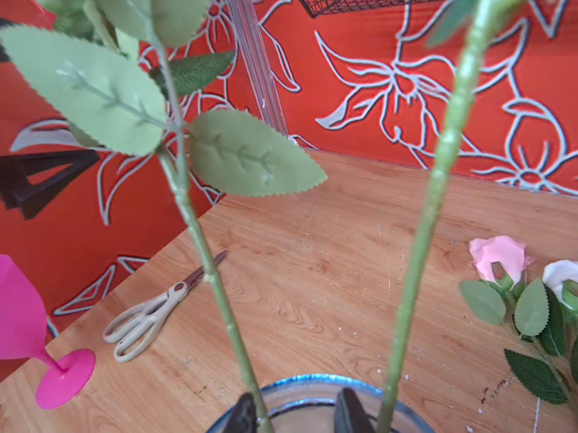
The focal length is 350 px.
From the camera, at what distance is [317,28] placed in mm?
605

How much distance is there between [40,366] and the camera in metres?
0.495

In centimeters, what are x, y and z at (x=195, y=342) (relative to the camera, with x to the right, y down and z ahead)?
(-11.7, 14.8, 45.3)

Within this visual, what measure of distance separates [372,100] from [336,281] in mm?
322

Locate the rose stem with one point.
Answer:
(196, 239)

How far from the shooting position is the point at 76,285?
1.957ft

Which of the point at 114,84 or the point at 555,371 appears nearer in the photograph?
the point at 114,84

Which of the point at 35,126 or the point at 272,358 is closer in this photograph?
the point at 272,358

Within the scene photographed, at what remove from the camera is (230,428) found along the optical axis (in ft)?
0.261

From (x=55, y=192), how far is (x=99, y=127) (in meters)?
0.222

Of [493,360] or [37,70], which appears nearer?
[37,70]

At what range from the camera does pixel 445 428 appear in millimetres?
308

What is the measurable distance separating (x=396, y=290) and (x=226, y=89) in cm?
50.3

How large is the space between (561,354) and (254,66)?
0.669m

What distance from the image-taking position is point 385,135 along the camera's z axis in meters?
0.638

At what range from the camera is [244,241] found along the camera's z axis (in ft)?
1.897

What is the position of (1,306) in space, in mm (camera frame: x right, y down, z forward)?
(-290, 84, 367)

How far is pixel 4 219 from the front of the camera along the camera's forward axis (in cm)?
50.5
